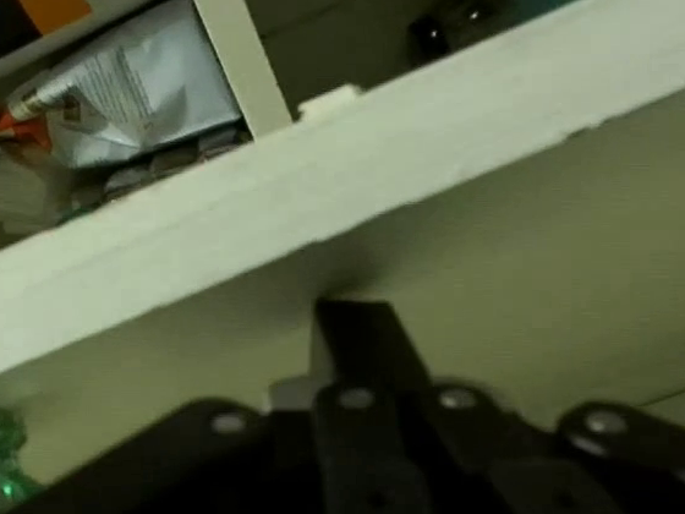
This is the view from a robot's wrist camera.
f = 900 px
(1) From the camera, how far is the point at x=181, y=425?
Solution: The point at x=181, y=425 has a depth from the camera of 11.7 centimetres.
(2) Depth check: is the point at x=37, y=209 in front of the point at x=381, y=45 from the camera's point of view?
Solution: Yes.
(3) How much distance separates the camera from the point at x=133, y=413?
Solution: The image puts the point at x=133, y=413 at a depth of 18.4 centimetres.
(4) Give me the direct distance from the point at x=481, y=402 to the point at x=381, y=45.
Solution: Taking depth into account, the point at x=481, y=402 and the point at x=381, y=45 are 62.5 centimetres apart.
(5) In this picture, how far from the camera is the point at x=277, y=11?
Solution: The z-distance from the camera to the point at x=277, y=11 is 70.4 centimetres.
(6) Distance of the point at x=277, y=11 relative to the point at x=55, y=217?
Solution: The distance of the point at x=55, y=217 from the point at x=277, y=11 is about 25.8 centimetres.
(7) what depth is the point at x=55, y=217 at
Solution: From the viewpoint of this photo, the point at x=55, y=217 is 55.8 centimetres away.
